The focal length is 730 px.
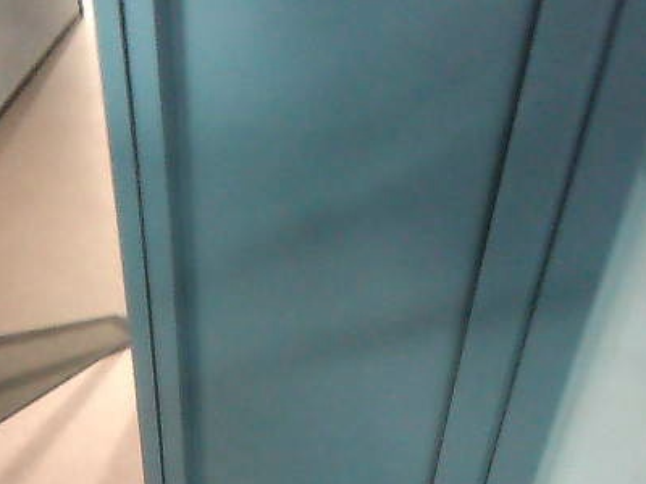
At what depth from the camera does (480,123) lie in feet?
1.056

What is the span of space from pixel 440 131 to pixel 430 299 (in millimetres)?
90

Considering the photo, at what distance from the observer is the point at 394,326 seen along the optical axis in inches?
15.78

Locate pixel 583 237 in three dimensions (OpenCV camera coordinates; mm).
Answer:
(108, -2, 307)

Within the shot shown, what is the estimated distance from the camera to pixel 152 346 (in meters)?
0.538

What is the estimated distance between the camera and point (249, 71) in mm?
386

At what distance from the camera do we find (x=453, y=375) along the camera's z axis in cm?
38.8

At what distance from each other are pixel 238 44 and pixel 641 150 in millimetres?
204

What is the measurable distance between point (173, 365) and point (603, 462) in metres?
0.294

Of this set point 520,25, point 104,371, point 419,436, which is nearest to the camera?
point 520,25

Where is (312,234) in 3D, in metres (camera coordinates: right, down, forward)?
(-0.006, -0.004, 0.409)

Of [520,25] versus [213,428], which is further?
[213,428]

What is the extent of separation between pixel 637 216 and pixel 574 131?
0.049 meters

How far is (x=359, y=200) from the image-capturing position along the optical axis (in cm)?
38.0

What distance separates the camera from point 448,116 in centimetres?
33.0

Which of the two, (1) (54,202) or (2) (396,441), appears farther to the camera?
(1) (54,202)

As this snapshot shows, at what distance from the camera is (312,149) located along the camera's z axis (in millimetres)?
383
